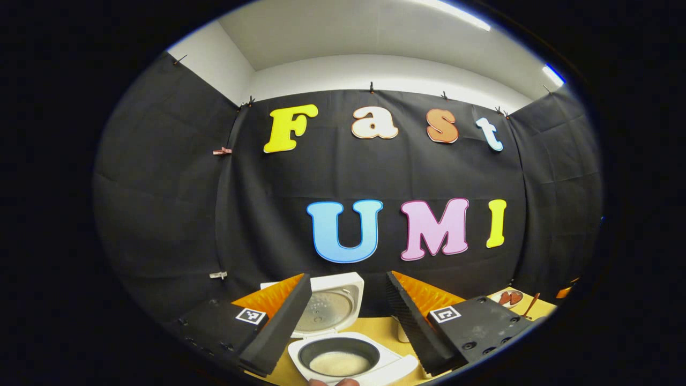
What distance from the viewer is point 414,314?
0.068 meters

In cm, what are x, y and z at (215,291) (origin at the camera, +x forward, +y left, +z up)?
(55.4, 65.2, -56.4)

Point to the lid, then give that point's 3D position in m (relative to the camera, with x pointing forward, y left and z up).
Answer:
(335,306), at (0.329, 0.019, -0.302)

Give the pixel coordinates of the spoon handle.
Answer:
(536, 297)

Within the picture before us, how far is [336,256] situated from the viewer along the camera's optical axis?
0.700 m

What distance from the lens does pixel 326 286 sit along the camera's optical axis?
0.306 metres

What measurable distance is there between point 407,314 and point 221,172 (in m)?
1.015

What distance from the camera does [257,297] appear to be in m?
0.089

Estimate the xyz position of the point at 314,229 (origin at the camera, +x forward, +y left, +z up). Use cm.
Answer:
(72.9, 12.6, -17.3)

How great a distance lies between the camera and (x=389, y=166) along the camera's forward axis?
0.752 meters

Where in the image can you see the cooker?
(402,367)

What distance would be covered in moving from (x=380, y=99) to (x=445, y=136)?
16.85 inches

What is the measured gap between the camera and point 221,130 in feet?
2.414

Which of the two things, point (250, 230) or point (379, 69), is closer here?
point (250, 230)

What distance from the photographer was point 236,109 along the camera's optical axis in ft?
2.749

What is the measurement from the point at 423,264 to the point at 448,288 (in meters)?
0.241

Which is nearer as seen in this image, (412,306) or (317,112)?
(412,306)

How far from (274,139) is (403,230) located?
0.820 meters

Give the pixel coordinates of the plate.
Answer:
(509, 297)

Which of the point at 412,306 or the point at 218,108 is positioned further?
the point at 218,108

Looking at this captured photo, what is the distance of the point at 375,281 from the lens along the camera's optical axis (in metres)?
0.665
